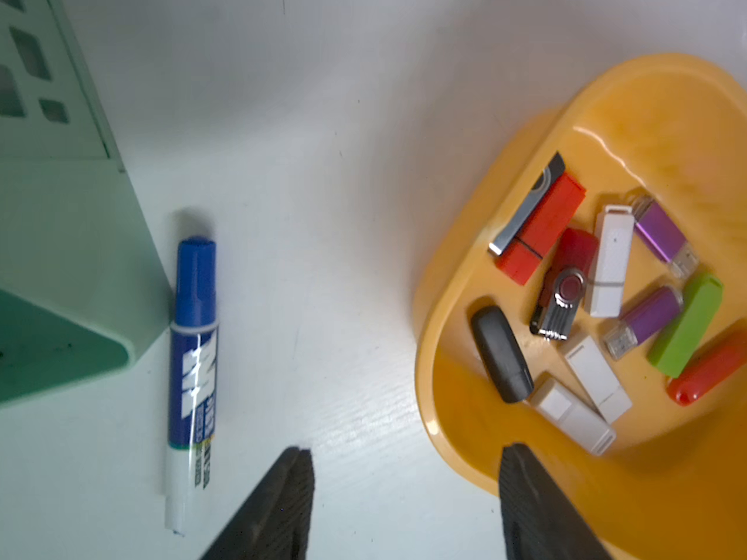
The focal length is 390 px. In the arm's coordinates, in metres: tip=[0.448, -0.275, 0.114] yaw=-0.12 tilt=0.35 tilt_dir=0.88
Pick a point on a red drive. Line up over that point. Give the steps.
Red drive: pixel (539, 234)
Spot straight below the gripper: (372, 314)
Gap right in the image ≈ 0.080 m
Gap up in the image ≈ 0.037 m
Image right, in the arm's axes = (cos(yaw), sin(yaw)) = (cos(-0.12), sin(-0.12)) = (0.993, -0.120)
Image up, in the arm's axes = (-sin(yaw), cos(yaw)) = (0.120, 0.993)
Move = gap right * image right + gap up * image up = 0.080 * (0.993, -0.120) + 0.037 * (0.120, 0.993) = (0.084, 0.027) m
New position = tip + move = (0.448, -0.275) + (0.084, 0.027) = (0.532, -0.248) m
Distance to move = sqrt(0.084^2 + 0.027^2) = 0.088 m
Already lined up (within 0.02 m)? 0.088 >= 0.02, so no
